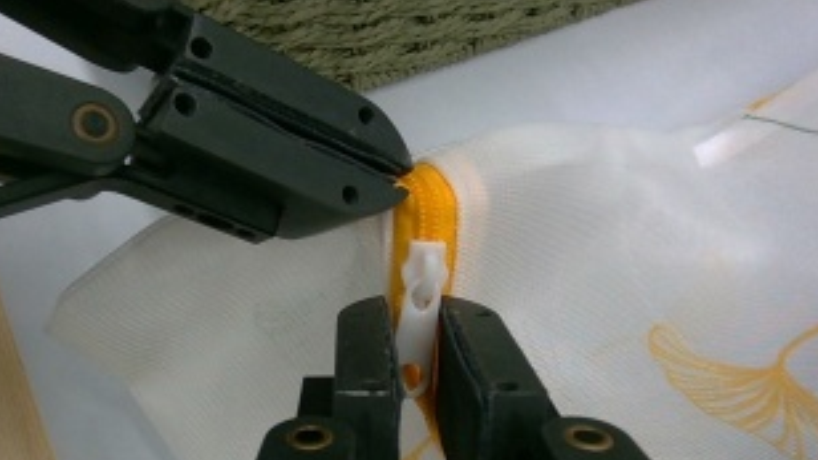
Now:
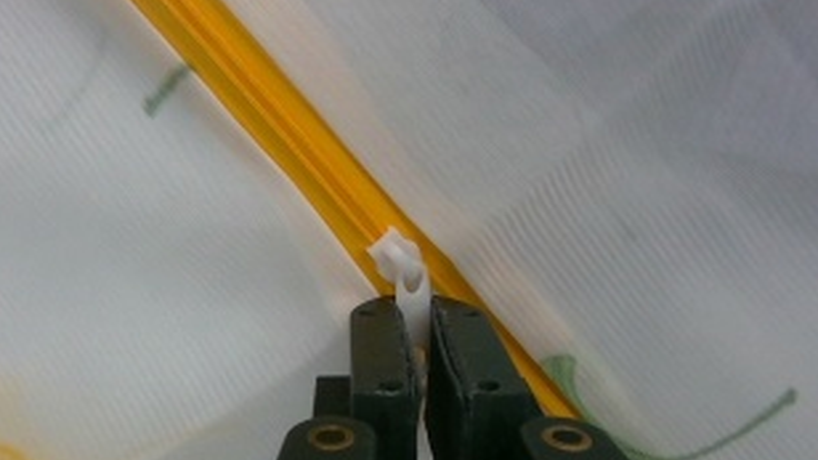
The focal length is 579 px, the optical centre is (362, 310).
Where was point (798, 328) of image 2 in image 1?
out of view
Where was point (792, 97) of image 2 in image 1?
out of view
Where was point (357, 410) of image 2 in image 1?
on the gripper
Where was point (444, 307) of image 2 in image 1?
on the gripper
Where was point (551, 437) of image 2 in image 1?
on the gripper
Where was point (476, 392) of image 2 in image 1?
on the gripper
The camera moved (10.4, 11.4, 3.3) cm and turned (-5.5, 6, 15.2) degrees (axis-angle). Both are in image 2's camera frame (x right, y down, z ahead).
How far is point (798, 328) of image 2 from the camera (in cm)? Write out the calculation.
Match in image 1: out of view, so can't triangulate
Estimated depth ≈ 14.3 cm
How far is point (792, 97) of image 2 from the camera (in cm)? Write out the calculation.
Match in image 1: out of view, so can't triangulate
Estimated depth ≈ 16.3 cm
